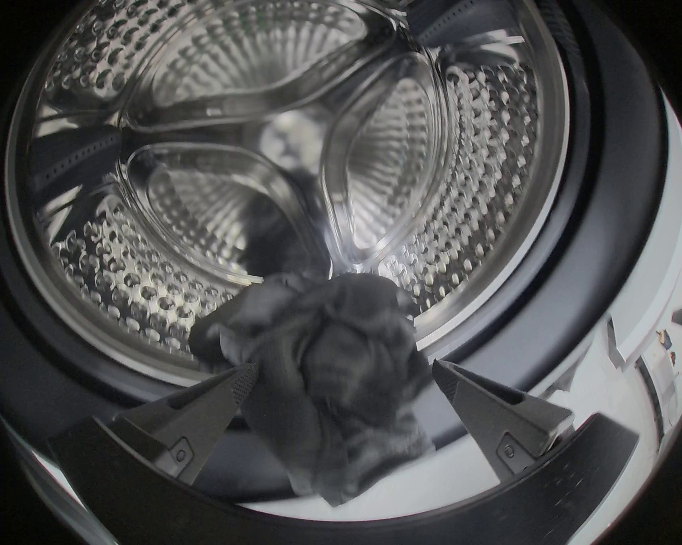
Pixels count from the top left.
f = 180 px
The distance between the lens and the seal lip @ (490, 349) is 10.0 centimetres.
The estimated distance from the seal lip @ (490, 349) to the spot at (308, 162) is 27.9 centimetres.
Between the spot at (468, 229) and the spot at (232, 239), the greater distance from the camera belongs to the spot at (232, 239).
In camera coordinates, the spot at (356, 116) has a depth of 20.2 centimetres.
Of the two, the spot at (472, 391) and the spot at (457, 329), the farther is the spot at (457, 329).
